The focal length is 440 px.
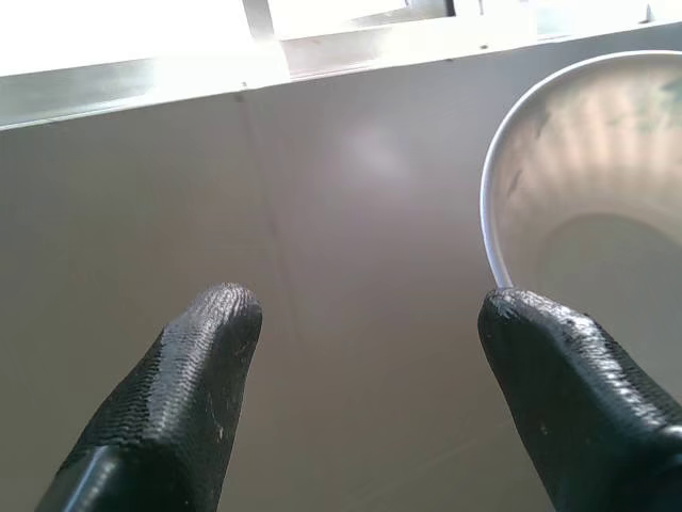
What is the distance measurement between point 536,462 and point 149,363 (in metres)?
0.069

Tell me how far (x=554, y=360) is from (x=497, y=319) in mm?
20

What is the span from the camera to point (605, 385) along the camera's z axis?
0.061 meters

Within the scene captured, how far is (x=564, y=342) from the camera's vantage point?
0.070 m

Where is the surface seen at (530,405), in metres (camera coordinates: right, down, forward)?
(0.034, 0.027, 0.078)

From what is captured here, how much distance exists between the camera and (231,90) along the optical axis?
20.9 centimetres

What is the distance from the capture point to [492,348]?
0.310 feet

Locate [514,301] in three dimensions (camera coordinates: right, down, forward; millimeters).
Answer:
(34, 9, 88)

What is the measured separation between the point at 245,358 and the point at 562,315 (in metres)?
0.061

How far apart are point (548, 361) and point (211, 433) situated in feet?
0.184

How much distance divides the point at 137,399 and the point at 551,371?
6.4 cm

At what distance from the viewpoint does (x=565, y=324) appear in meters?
0.072

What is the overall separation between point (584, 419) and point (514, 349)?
0.073ft

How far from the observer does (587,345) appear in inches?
2.64

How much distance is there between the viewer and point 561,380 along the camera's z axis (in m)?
0.068

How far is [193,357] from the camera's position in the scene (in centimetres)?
6.7

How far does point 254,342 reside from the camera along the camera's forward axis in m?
0.097

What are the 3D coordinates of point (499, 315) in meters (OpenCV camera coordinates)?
(0.032, 0.013, 0.090)
